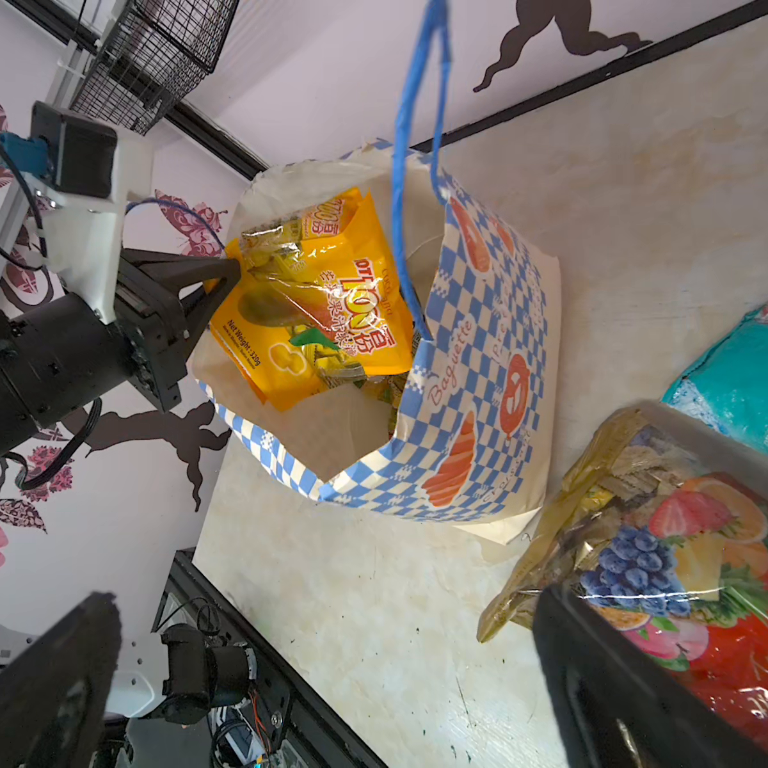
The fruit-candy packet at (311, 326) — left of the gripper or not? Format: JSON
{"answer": true}
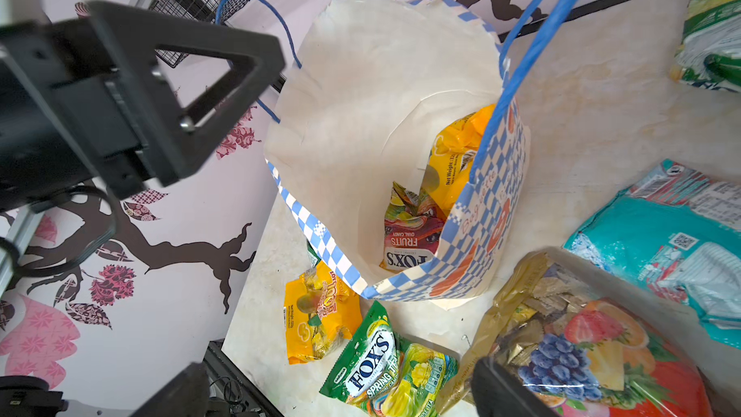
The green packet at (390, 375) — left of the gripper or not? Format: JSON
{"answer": false}
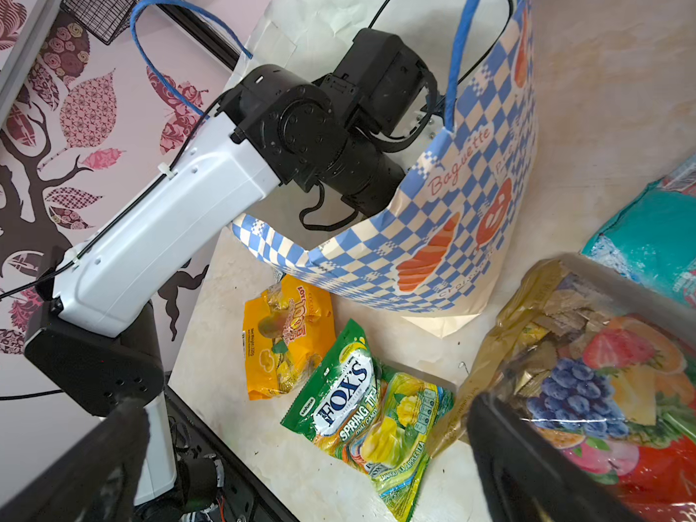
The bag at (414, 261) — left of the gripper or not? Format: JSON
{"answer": false}
